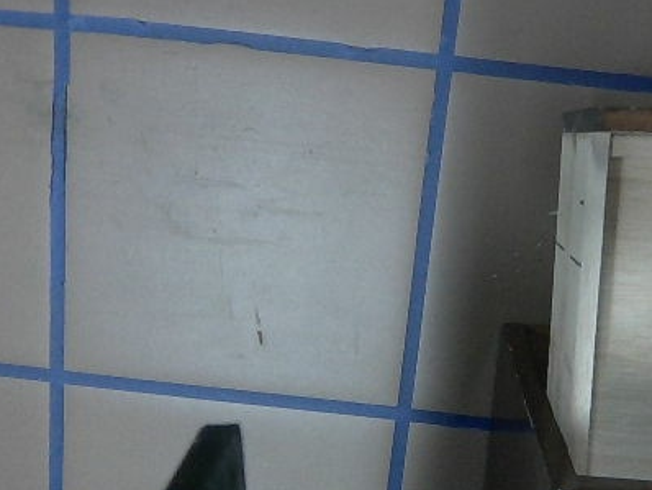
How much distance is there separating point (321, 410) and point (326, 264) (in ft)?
0.337

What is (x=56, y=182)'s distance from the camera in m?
0.519

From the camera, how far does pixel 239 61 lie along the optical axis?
486 mm

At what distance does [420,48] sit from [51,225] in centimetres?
26.6

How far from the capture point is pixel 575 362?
330 mm

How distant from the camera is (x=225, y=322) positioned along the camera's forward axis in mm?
524

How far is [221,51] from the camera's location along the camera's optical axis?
486 mm

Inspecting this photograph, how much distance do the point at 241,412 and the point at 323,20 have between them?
266 millimetres

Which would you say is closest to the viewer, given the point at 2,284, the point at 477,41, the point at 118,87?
the point at 477,41

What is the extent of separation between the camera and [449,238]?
49.2cm

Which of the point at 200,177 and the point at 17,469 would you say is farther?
the point at 17,469

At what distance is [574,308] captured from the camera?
336 mm

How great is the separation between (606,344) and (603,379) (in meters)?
0.015

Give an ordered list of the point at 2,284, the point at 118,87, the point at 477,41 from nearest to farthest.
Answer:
the point at 477,41
the point at 118,87
the point at 2,284

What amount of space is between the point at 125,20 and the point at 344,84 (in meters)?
0.141

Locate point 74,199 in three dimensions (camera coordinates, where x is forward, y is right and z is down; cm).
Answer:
(52.0, -16.2, -3.0)

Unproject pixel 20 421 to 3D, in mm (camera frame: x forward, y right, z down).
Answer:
(560, -210, 123)

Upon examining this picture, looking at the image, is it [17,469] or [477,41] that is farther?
[17,469]

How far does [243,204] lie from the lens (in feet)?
1.657

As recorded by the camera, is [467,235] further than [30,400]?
No

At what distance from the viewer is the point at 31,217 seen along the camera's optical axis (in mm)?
526

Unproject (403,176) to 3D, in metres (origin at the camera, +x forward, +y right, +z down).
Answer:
(0.487, 0.050, -0.044)

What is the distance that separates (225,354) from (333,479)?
0.379 ft
